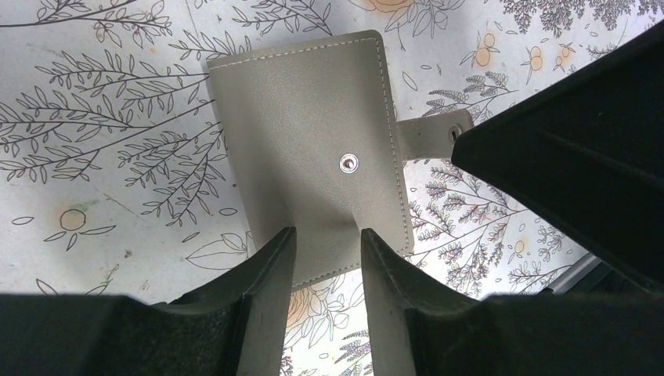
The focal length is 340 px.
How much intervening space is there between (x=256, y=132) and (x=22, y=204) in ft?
0.287

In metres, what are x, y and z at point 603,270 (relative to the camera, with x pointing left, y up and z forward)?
(-0.218, -0.064, 0.269)

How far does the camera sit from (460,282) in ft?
0.697

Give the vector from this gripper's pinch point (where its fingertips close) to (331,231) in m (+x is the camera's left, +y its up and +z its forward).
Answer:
(-0.001, 0.000, 0.005)

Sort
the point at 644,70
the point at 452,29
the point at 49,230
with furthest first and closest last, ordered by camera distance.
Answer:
the point at 452,29
the point at 49,230
the point at 644,70

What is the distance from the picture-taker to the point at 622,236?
89 millimetres

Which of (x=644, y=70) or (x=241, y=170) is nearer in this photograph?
(x=644, y=70)

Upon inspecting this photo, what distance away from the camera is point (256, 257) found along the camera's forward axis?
0.105 m

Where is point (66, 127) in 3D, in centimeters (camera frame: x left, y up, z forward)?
(9.8, 2.4, 12.2)

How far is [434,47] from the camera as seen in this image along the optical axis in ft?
0.604

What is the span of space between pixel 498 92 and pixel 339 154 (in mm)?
124

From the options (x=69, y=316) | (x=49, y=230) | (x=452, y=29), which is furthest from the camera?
(x=452, y=29)

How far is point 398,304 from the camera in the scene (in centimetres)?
6.9

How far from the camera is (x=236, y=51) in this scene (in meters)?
0.143

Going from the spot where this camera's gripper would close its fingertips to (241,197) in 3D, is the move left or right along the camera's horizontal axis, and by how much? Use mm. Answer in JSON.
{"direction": "left", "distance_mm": 39}

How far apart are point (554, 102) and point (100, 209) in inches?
6.36

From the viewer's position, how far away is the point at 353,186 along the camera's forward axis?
6.01 inches

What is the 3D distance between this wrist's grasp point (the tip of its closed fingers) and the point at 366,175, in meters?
0.031

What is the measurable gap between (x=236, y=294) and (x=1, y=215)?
0.105 metres

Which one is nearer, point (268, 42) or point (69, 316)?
point (69, 316)

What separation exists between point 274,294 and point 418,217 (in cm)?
11.9

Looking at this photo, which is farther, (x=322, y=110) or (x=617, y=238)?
(x=322, y=110)

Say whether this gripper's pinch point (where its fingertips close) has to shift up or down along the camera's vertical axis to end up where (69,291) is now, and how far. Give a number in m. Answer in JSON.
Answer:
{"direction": "down", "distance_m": 0.020}

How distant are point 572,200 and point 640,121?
0.026 m

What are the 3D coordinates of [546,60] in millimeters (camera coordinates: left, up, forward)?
(-142, 87, 221)

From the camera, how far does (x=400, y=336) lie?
0.066 m

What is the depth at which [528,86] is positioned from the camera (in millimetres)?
217
